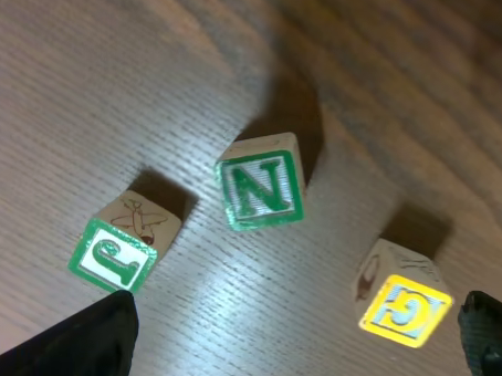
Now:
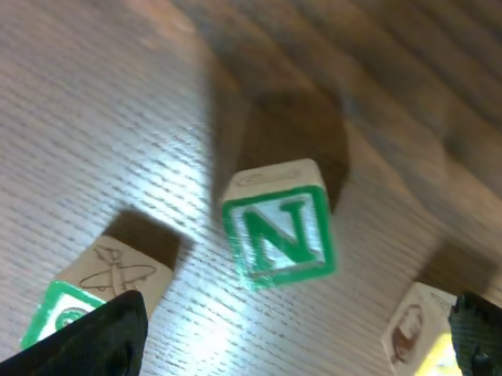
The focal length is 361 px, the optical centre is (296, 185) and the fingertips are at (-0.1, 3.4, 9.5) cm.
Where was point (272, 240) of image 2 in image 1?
[254, 193]
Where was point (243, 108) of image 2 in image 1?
[238, 91]
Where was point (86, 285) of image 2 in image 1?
[116, 223]
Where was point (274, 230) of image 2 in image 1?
[256, 184]
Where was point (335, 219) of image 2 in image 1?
[312, 182]
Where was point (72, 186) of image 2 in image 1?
[104, 150]
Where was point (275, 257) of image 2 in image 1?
[256, 205]
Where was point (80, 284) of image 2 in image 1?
[111, 222]
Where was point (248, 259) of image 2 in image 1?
[235, 207]
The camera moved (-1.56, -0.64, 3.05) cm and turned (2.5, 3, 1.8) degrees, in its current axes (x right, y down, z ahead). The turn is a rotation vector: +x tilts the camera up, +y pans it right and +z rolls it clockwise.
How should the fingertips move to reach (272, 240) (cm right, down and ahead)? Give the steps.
In image 1: (254, 193)
Lens distortion: small
Corrected for the turn = (254, 193) rotated by (-2.5, -3, -1.8) degrees = (235, 211)
Parallax in x = 235 − 272 = -37 px
Pixels from centre = 235 − 296 = -61 px
Depth = (focal length × move right − pixels from centre × move ahead) ÷ parallax = (361 × (-1.56) − (-61) × 3.05) ÷ (-37) = (-563.16 − (-186.05)) ÷ (-37) = -377.11 ÷ (-37) = 10.2 cm
Right of the camera = (x − centre x) × depth ÷ focal length = (272 − 296) × 10.2 ÷ 361 = -0.7 cm
Down from the camera = (y − centre y) × depth ÷ focal length = (240 − 185) × 10.2 ÷ 361 = 1.6 cm
Offset = (right, down, depth) − fingertips = (-0.7, 1.6, 10.2) − (-0.1, 3.4, 9.5) = (-0.6, -1.8, 0.7) cm
Between the fingers? maybe
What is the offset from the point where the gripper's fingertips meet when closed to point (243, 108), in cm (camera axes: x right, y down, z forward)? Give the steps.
In image 1: (238, 91)
Lens distortion: small
Corrected for the turn = (238, 91) rotated by (-2.5, -3, -1.8) degrees = (216, 109)
Parallax in x = 216 − 243 = -27 px
Pixels from centre = 216 − 296 = -80 px
Depth = (focal length × move right − pixels from centre × move ahead) ÷ parallax = (361 × (-1.56) − (-80) × 3.05) ÷ (-27) = (-563.16 − (-244)) ÷ (-27) = -319.16 ÷ (-27) = 11.8 cm
Right of the camera = (x − centre x) × depth ÷ focal length = (243 − 296) × 11.8 ÷ 361 = -1.7 cm
Down from the camera = (y − centre y) × depth ÷ focal length = (108 − 185) × 11.8 ÷ 361 = -2.5 cm
Offset = (right, down, depth) − fingertips = (-1.7, -2.5, 11.8) − (-0.1, 3.4, 9.5) = (-1.6, -5.9, 2.3) cm
Between the fingers? no
